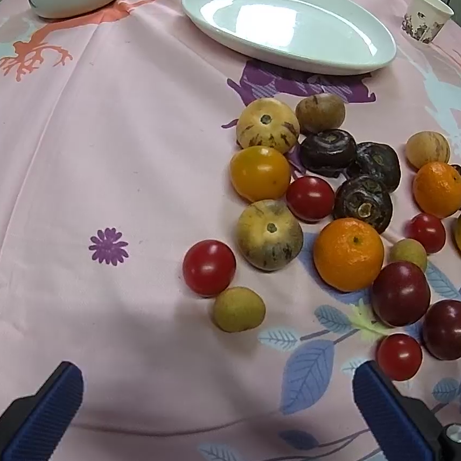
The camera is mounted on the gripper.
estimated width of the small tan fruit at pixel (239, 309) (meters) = 0.029
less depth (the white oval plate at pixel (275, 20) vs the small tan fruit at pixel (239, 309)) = small tan fruit
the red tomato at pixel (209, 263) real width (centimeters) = 2.9
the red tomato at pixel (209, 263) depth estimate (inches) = 7.1
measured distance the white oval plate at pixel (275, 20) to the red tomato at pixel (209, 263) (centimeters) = 34.2
